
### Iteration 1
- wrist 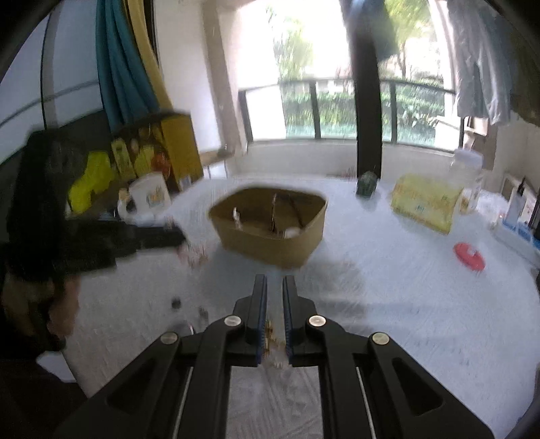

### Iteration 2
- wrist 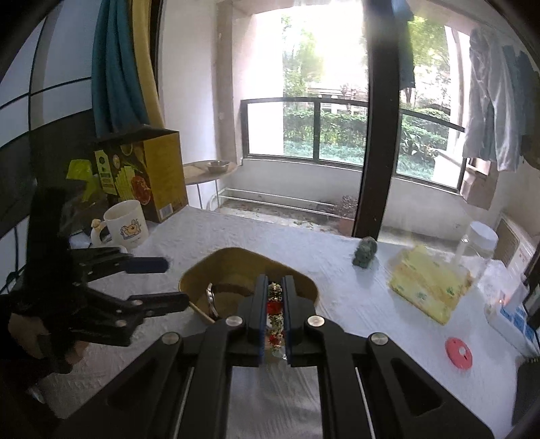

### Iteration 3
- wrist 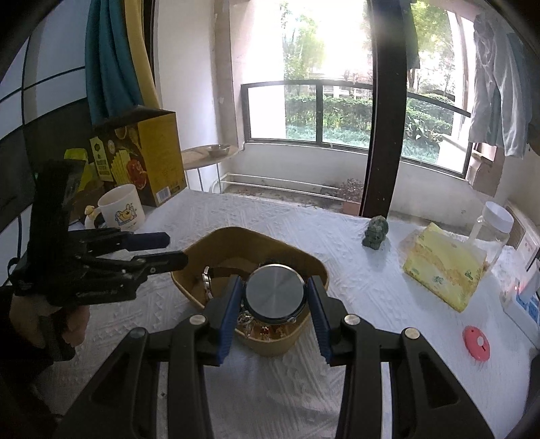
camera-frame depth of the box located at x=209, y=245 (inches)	11
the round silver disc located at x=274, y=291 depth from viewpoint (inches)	4
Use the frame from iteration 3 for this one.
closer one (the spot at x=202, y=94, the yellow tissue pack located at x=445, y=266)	yellow tissue pack located at x=445, y=266
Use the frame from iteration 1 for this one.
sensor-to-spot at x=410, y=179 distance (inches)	12
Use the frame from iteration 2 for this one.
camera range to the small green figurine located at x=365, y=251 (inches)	13
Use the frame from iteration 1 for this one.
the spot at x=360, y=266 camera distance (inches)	9
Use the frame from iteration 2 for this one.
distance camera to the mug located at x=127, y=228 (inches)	14
